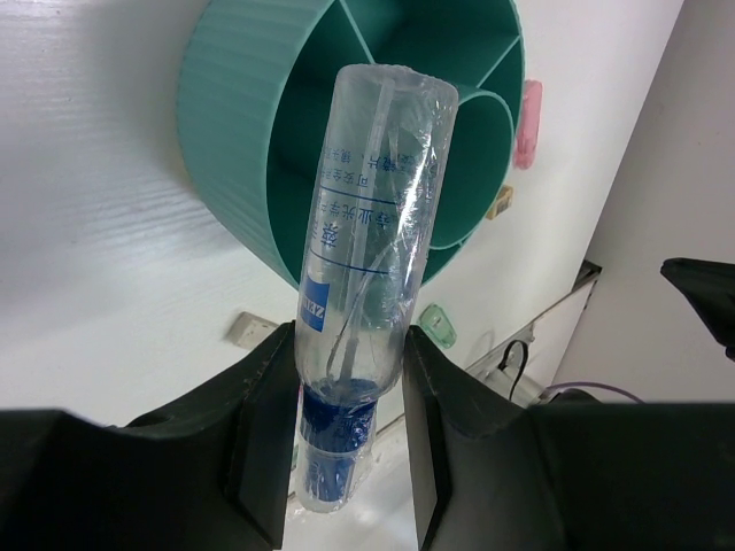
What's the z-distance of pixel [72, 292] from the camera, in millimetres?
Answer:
The depth is 209 mm.
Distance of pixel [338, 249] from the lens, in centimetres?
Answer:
The camera is 11.2 cm from pixel [338, 249].
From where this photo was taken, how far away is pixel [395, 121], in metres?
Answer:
Its depth is about 0.103 m.
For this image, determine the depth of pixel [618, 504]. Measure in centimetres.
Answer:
About 3.0 cm.
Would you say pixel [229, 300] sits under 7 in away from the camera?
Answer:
nope
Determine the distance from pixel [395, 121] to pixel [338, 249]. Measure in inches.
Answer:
Approximately 1.3 in.
